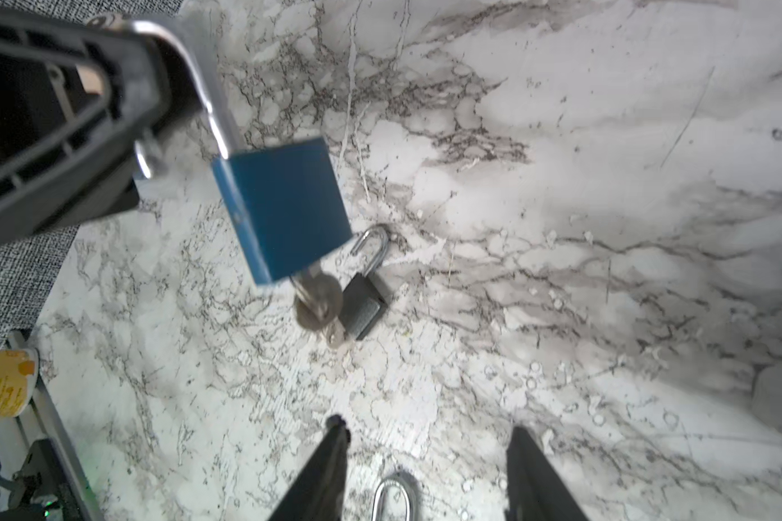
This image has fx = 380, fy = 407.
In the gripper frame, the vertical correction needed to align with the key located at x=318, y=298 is 0.017 m up.
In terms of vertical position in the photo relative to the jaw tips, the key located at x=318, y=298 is further up.
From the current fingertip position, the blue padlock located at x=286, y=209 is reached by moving 0.039 m to the left, 0.046 m up and 0.036 m forward.
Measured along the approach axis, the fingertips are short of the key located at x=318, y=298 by 0.036 m.
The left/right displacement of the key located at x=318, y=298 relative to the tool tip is 0.034 m to the left.
